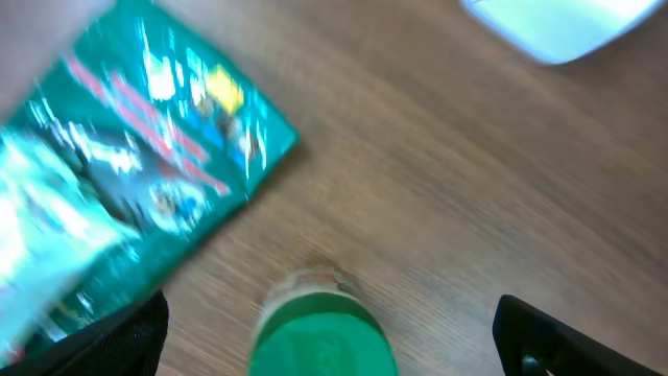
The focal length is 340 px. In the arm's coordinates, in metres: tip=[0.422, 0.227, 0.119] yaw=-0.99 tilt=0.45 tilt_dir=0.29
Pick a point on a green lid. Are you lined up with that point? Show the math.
Green lid: at (326, 344)
Going straight down, the gripper lands at: (304, 239)
Offset right in the picture ~ 0.005 m
Offset up in the picture ~ -0.031 m
Picture right, in the arm's axes = (cos(yaw), sin(yaw)) = (cos(-0.99), sin(-0.99)) = (0.549, -0.836)
Picture up, in the arm's axes = (-sin(yaw), cos(yaw)) = (0.836, 0.549)
Move = offset right * picture right + offset up * picture up = 0.005 * (0.549, -0.836) + (-0.031) * (0.836, 0.549) = (-0.023, -0.021) m
Goal = tip + move = (0.422, 0.227) + (-0.023, -0.021) = (0.399, 0.206) m
Length of the move = sqrt((-0.023)**2 + (-0.021)**2) = 0.031 m
Lined up (within 0.02 m)? 0.031 >= 0.02, so no
